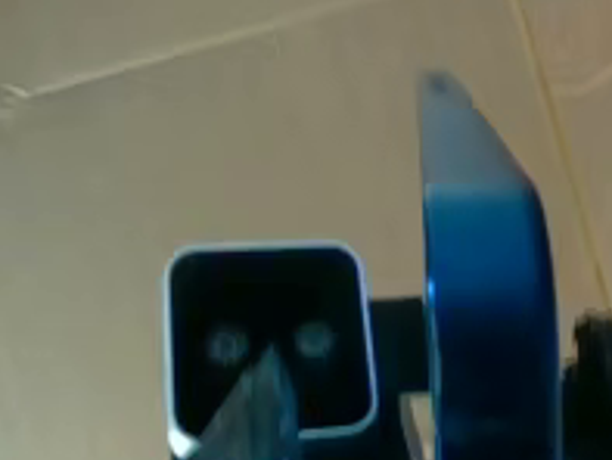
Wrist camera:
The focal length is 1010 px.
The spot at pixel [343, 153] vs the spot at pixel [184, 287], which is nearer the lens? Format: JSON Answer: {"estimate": "spot at pixel [184, 287]"}
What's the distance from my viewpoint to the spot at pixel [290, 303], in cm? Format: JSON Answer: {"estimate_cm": 21.8}
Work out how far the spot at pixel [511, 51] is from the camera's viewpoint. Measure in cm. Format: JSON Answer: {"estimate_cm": 81.1}
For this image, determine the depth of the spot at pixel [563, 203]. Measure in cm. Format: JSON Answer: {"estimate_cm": 81.0}
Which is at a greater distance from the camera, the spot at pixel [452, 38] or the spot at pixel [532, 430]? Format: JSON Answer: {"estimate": "spot at pixel [452, 38]"}
